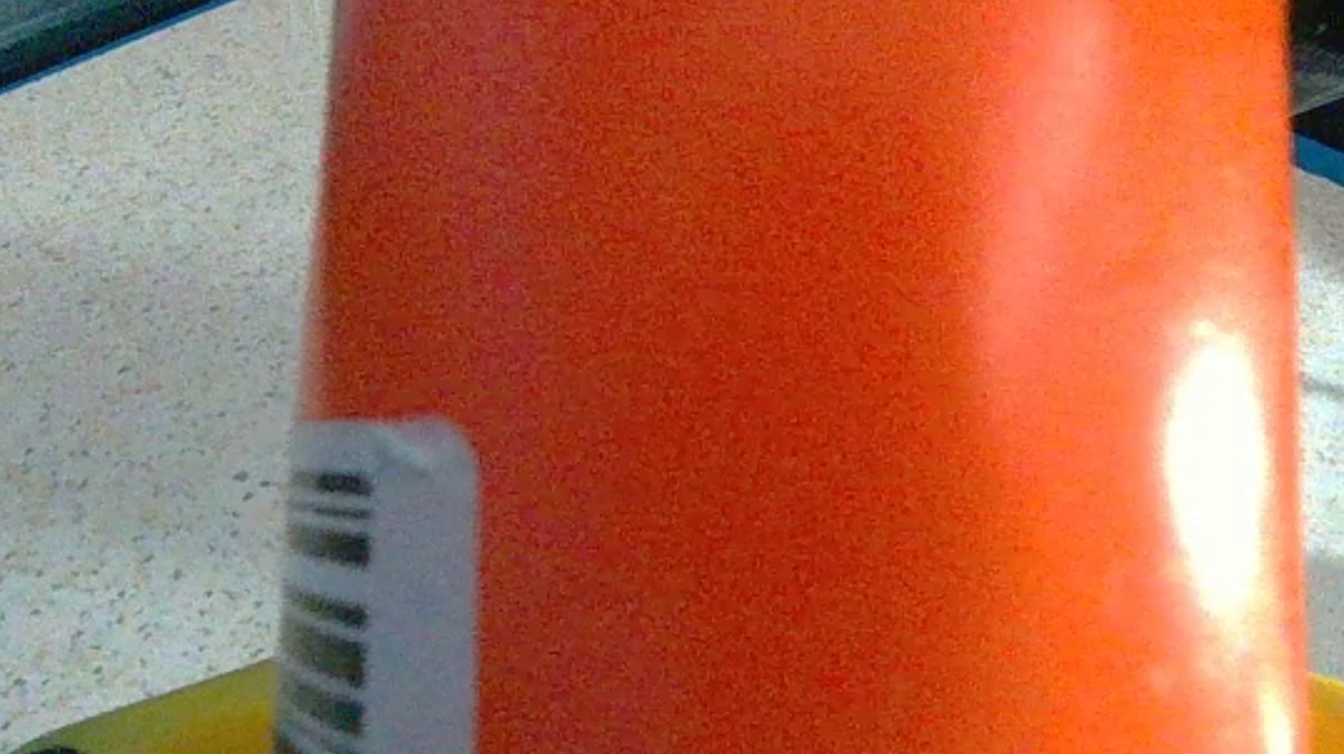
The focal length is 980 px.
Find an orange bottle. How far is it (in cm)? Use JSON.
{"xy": [805, 228], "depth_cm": 4.7}
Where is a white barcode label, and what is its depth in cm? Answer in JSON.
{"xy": [373, 745], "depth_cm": 4.9}
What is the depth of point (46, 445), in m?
0.33
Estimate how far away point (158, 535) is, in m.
0.31
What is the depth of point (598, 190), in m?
0.05
